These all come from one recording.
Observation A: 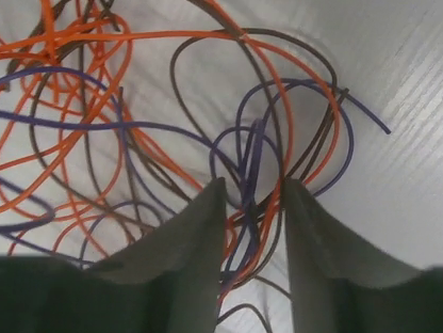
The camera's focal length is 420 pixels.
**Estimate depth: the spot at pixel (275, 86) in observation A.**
16.6 centimeters

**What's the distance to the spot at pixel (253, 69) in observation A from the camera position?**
16.1 centimeters

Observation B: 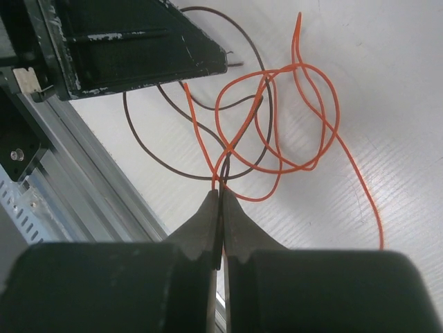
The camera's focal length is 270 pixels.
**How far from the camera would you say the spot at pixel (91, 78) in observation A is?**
17.0 centimeters

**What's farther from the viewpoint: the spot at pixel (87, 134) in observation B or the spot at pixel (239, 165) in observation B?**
The spot at pixel (87, 134) in observation B

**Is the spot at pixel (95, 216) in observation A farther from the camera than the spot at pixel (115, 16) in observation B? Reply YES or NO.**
YES

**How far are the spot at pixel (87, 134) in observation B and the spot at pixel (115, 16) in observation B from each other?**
17.2 centimeters

